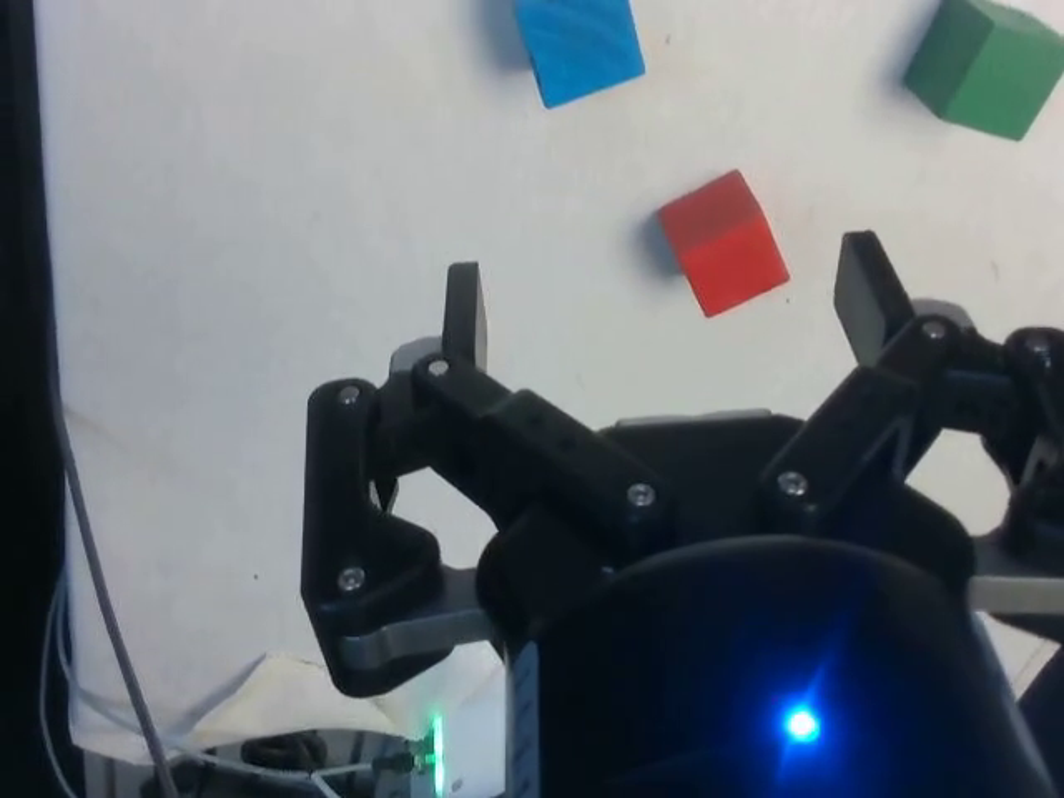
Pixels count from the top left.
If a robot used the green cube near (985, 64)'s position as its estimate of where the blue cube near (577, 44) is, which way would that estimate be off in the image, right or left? right
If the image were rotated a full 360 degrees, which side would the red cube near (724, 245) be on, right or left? right
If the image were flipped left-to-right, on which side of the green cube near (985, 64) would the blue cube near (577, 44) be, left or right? right
